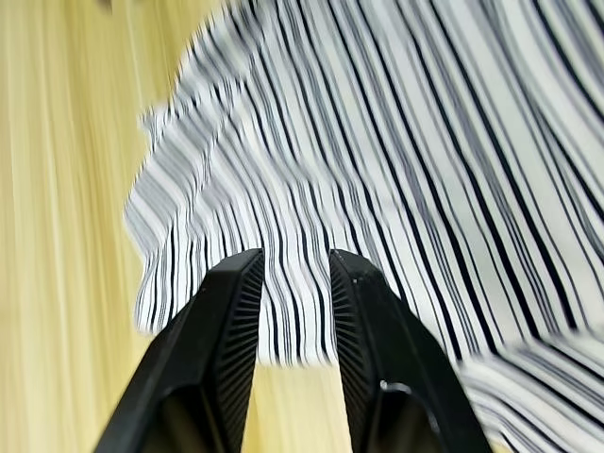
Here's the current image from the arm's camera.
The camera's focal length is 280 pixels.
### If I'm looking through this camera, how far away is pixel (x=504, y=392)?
Pixel (x=504, y=392) sits about 6 in away.

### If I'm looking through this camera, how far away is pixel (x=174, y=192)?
Pixel (x=174, y=192) sits about 10 in away.

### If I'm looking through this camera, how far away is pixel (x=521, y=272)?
Pixel (x=521, y=272) sits about 6 in away.

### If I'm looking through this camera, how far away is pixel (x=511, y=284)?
Pixel (x=511, y=284) sits about 6 in away.

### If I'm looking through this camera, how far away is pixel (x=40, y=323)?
Pixel (x=40, y=323) sits about 15 in away.

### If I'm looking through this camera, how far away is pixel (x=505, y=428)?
Pixel (x=505, y=428) sits about 5 in away.

